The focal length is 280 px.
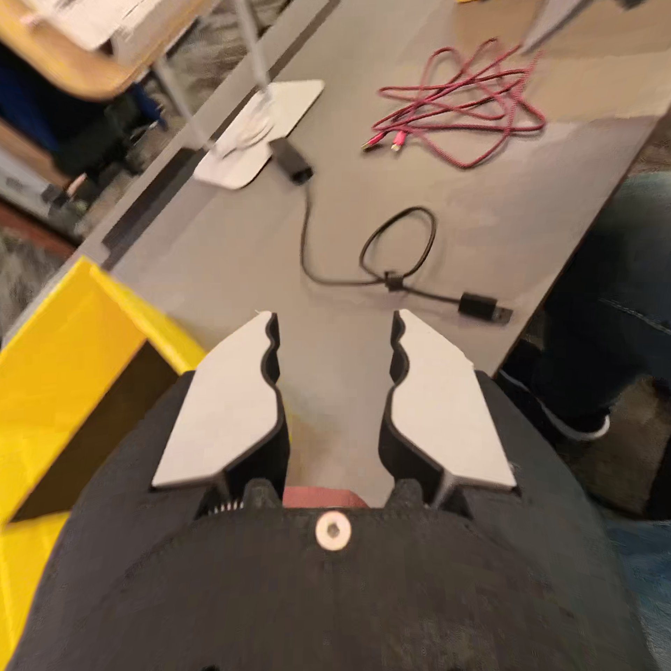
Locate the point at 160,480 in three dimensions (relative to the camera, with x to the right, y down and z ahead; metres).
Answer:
(-0.038, 0.031, 0.060)

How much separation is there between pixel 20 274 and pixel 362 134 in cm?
375.0

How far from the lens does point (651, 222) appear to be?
0.863ft

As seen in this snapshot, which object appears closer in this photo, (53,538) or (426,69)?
(53,538)

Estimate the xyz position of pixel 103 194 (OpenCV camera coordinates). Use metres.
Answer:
(-2.152, -1.312, 2.613)

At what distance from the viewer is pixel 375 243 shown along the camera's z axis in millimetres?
289

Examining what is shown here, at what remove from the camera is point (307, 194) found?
13.83 inches

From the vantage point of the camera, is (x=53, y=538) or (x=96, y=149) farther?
(x=96, y=149)

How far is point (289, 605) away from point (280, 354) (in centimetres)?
24.7

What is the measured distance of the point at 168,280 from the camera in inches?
16.07

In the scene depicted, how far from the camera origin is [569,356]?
0.463 metres

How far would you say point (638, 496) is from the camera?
62.1 cm

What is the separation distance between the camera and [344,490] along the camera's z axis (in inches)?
8.27

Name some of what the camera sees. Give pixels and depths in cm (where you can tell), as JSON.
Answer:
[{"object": "pink cable", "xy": [461, 116]}, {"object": "hub", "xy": [290, 161], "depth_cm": 37.8}]

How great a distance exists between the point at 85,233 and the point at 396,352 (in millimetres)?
3269

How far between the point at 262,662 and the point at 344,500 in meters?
0.186

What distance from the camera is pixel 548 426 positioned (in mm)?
710

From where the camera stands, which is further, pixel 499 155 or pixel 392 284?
pixel 499 155
